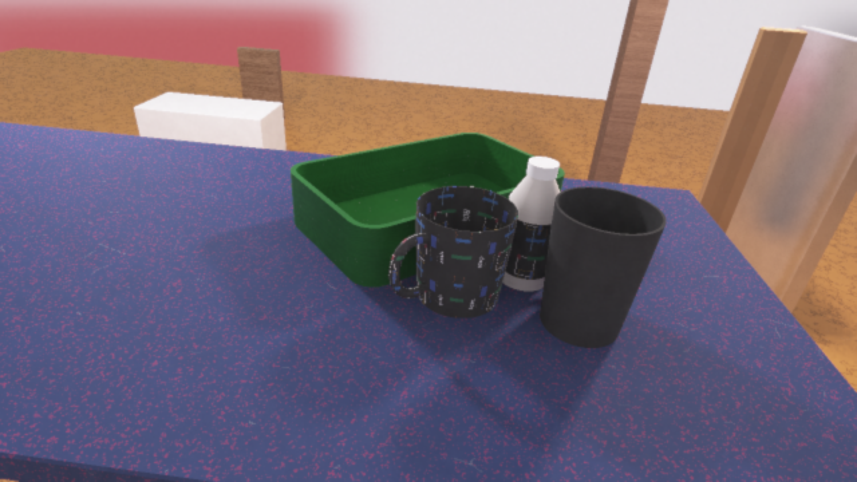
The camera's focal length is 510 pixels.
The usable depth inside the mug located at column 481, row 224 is 93 mm.
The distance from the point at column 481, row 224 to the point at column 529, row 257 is 62 mm.
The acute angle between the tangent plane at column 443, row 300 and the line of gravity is 4 deg.
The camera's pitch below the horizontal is 30 deg.
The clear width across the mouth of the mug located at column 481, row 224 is 96 mm.
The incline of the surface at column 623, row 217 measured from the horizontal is 86 deg.
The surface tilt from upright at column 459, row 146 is 0 deg.
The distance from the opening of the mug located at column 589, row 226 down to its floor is 124 mm.
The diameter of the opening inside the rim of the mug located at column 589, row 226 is 89 mm.
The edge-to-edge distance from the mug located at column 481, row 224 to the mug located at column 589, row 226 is 31 mm.
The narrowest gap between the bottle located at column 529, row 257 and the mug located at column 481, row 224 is 7 mm.
